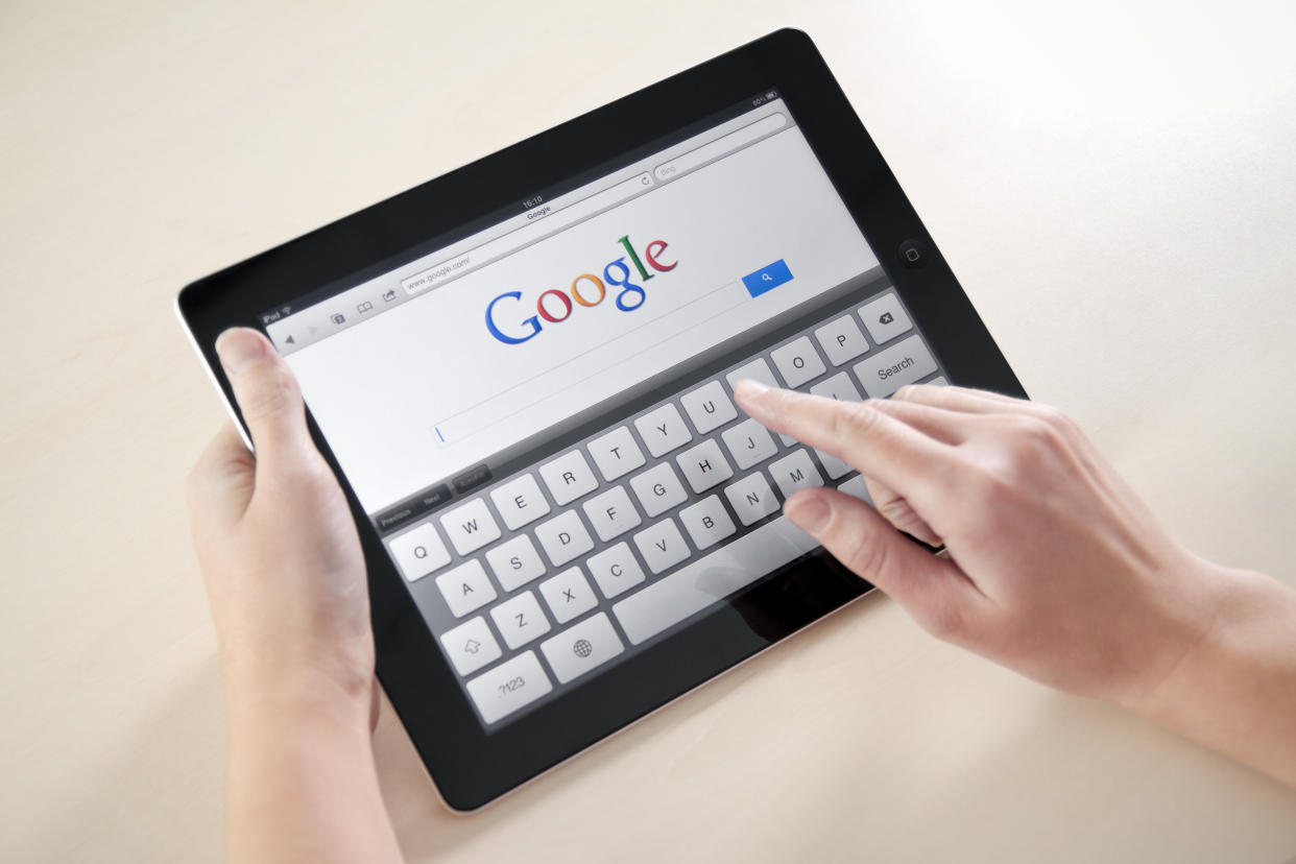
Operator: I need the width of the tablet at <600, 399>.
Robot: 25.2 cm
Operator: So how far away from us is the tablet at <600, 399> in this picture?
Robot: 44.1 cm
